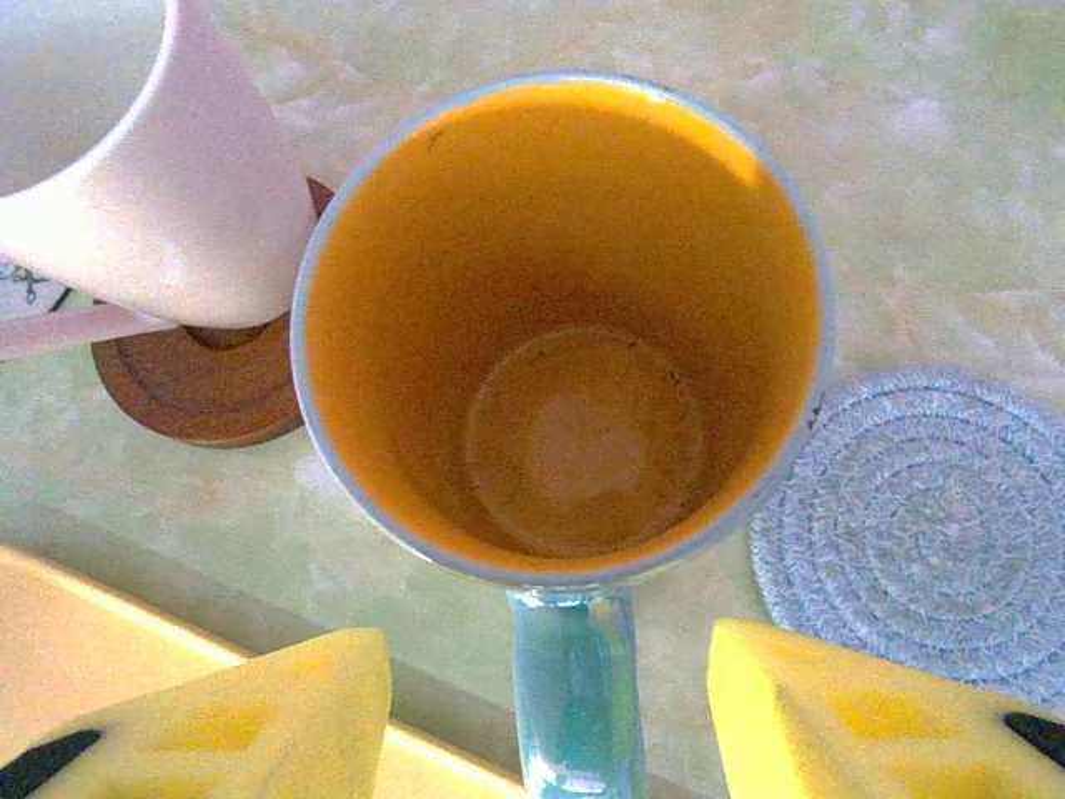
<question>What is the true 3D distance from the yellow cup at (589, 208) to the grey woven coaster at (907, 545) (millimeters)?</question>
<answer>140 millimeters</answer>
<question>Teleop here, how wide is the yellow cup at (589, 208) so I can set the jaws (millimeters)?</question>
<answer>About 82 millimeters.</answer>
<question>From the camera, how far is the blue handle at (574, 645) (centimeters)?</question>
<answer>It's roughly 9.7 centimeters from the lens.</answer>
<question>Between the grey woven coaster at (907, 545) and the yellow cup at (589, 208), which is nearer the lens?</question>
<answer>The nearer one is the yellow cup.</answer>
